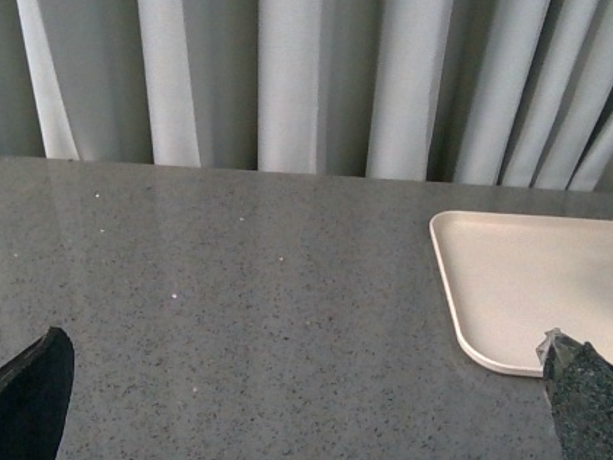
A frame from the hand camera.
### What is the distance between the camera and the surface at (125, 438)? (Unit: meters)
0.363

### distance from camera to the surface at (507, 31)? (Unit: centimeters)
60.3

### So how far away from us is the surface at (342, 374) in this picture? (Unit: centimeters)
42.5

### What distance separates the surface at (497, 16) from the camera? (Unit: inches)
23.9

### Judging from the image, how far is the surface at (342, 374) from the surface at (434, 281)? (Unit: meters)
0.150

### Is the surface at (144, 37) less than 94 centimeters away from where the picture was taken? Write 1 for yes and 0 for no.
1

